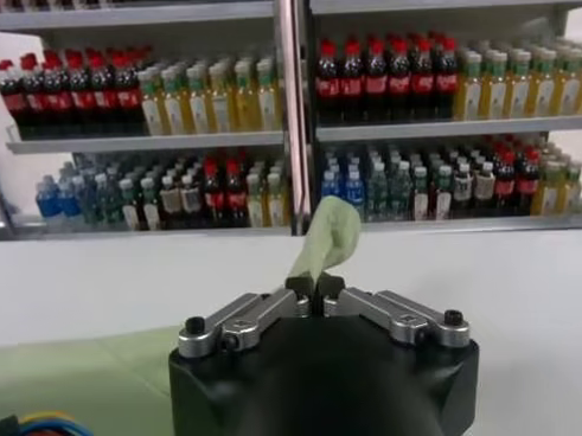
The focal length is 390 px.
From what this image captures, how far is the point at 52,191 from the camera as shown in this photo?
1401 millimetres

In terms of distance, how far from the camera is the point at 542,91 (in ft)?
3.479

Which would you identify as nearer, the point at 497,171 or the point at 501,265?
the point at 501,265

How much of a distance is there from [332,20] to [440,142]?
56.7 centimetres

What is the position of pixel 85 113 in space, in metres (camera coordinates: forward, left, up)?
(1.260, 0.632, 0.325)

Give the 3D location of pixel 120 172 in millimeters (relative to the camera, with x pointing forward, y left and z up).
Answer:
(1422, 596, 160)

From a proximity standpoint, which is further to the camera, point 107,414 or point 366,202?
point 366,202

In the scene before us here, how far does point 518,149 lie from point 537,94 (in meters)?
0.200

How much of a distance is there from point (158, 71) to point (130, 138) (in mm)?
223

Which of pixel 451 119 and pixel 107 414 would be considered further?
pixel 451 119

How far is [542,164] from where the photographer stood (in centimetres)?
116.3

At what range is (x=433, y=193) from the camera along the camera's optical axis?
1229mm

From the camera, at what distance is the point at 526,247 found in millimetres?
391

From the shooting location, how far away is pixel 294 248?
427mm

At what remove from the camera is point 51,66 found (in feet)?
4.054

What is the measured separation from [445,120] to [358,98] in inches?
10.73

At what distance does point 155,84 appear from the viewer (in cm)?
122.8

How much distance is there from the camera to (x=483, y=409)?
238 millimetres

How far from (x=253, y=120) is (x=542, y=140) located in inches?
40.14

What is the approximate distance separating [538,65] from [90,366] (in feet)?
4.123

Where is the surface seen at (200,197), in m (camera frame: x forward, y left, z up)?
(1.350, 0.301, 0.070)
